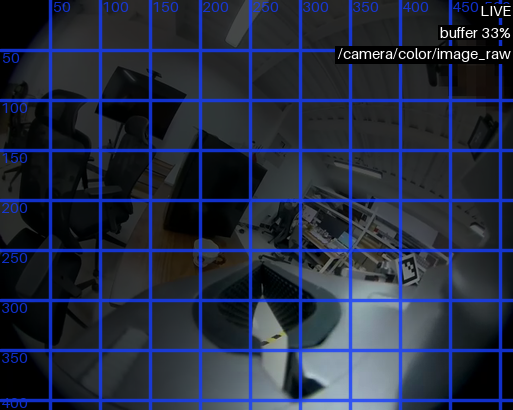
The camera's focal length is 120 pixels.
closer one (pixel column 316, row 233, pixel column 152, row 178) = pixel column 152, row 178
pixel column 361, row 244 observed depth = 2.14 m
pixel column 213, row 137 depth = 0.43 m
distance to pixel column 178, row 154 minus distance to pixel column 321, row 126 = -0.44 m
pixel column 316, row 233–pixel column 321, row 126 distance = 2.25 m
